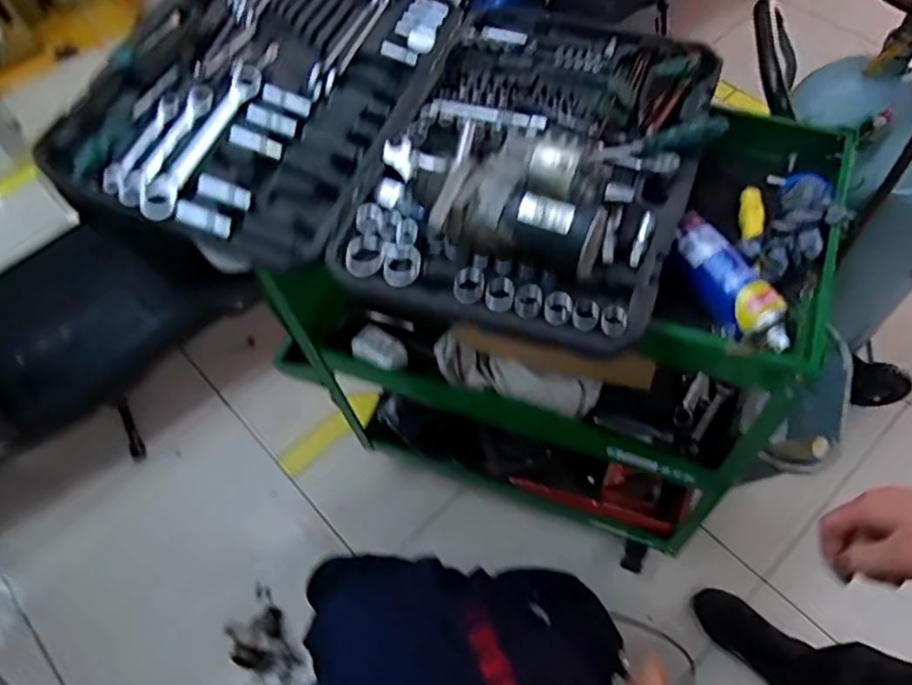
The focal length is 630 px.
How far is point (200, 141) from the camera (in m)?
0.73
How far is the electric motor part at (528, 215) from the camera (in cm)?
63.5
